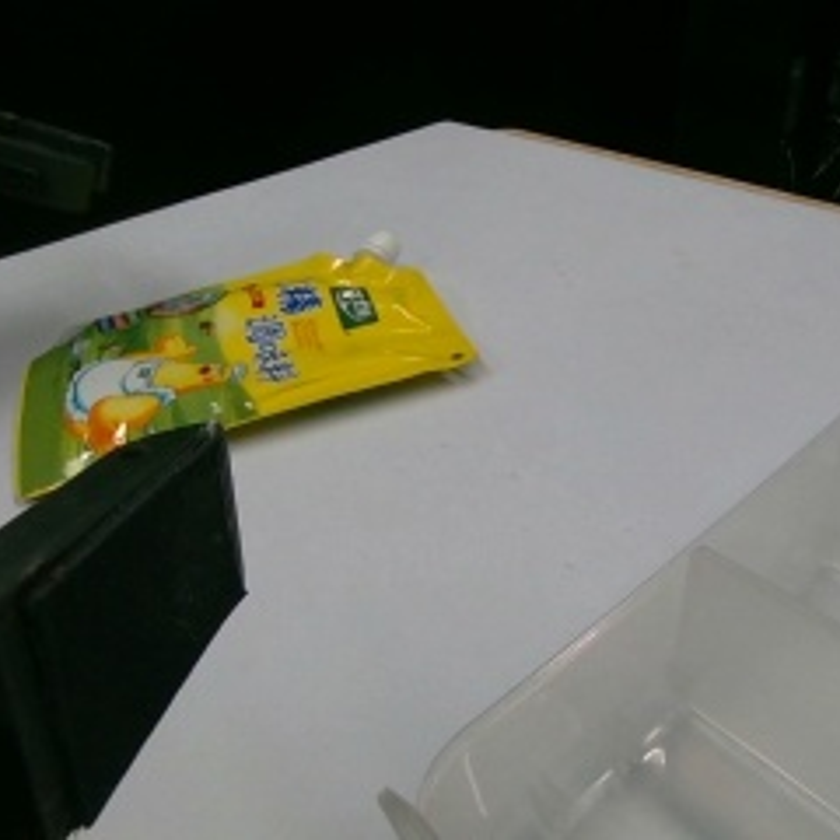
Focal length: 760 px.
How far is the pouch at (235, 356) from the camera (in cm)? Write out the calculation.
Actual span ≈ 20.7 cm
Endpoints: (15, 425), (439, 294)
Span in the image = √((439 − 15)² + (425 − 294)²) = 444 px
Depth = focal length × actual span ÷ span in the image = 760 × 20.7 ÷ 444 = 35.4 cm
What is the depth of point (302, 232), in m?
0.529
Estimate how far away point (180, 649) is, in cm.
7.7
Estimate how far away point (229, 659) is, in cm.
24.1
